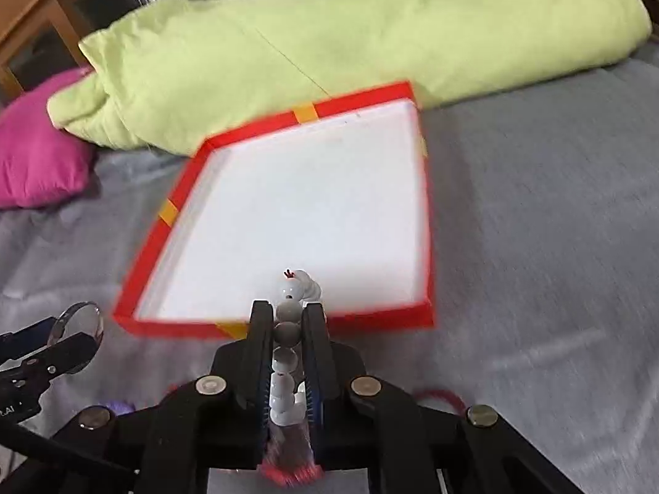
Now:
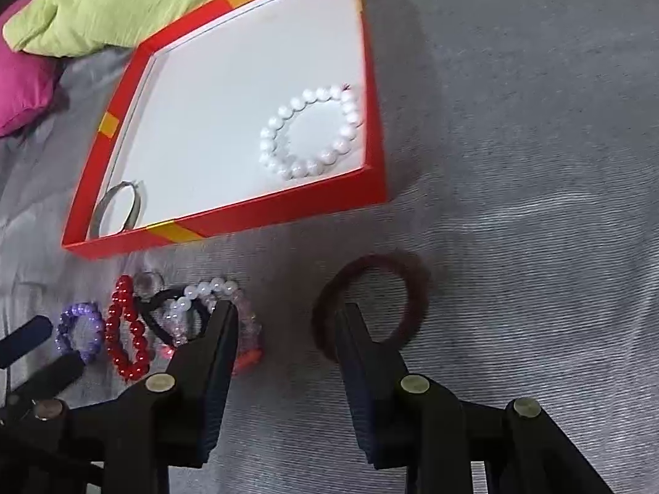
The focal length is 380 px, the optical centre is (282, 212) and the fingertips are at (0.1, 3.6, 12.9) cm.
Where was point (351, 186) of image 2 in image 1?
[404, 318]
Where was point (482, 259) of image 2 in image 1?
[520, 389]
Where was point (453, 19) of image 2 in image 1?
[496, 174]
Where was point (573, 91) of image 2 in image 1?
[594, 240]
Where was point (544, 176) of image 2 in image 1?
[569, 318]
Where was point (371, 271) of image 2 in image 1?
[425, 398]
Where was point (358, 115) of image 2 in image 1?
[413, 253]
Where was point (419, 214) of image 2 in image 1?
[468, 351]
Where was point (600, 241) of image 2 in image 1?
[612, 366]
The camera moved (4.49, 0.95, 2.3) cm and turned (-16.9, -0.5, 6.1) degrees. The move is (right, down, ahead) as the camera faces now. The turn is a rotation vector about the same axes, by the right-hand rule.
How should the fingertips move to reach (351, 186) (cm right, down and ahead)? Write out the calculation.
In image 1: (404, 318)
Lens distortion: too large to triangulate
Depth by eye ≈ 17.5 cm
Right of the camera = (x - centre x) · depth / focal length = (351 - 282) · 17.5 / 380 = 3.2 cm
Down from the camera = (y - centre y) · depth / focal length = (186 - 212) · 17.5 / 380 = -1.2 cm
Offset = (right, down, depth) - fingertips = (3.2, -1.2, 17.5) - (0.1, 3.6, 12.9) = (3.1, -4.8, 4.6) cm
Between the fingers? no
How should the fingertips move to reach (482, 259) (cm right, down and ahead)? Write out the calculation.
In image 1: (520, 389)
Lens distortion: too large to triangulate
Depth by eye ≈ 14.7 cm
Right of the camera ≈ 8.7 cm
Down from the camera ≈ 2.1 cm
Offset = (right, down, depth) - fingertips = (8.7, 2.1, 14.7) - (0.1, 3.6, 12.9) = (8.6, -1.5, 1.8) cm
Between the fingers? no
